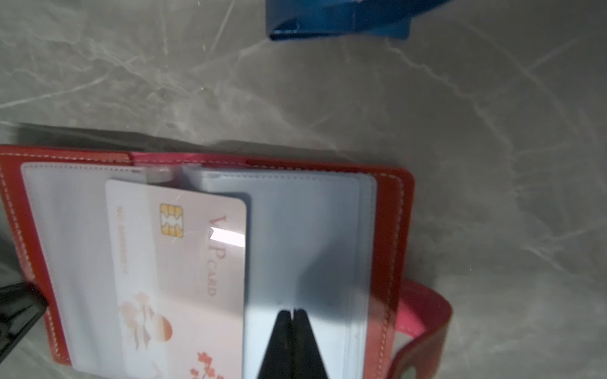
Where in the image do you see a card, and how far from the camera (in centimeters)?
x=178, y=282, 10.8 centimetres
